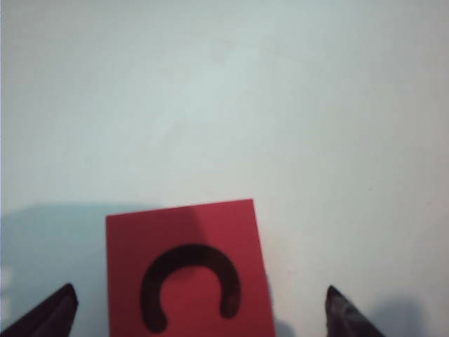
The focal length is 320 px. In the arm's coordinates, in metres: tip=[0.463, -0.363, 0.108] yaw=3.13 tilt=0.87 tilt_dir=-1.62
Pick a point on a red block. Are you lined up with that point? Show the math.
Red block: pixel (186, 273)
Where the gripper would land if it went straight down: (199, 296)
Error right in the picture ≈ -0.004 m
Error up in the picture ≈ 0.007 m
Picture right, in the arm's axes = (cos(yaw), sin(yaw)) = (cos(3.13), sin(3.13)) = (-1.000, 0.012)
Picture up, in the arm's axes = (-sin(yaw), cos(yaw)) = (-0.012, -1.000)
Move = error right * picture right + error up * picture up = -0.004 * (-1.000, 0.012) + 0.007 * (-0.012, -1.000) = (0.004, -0.007) m
Target = tip + move = (0.463, -0.363) + (0.004, -0.007) = (0.467, -0.370) m
Length of the move = sqrt(0.004^2 + (-0.007)^2) = 0.008 m
Lined up (within 0.02 m)? 0.008 < 0.02, so yes
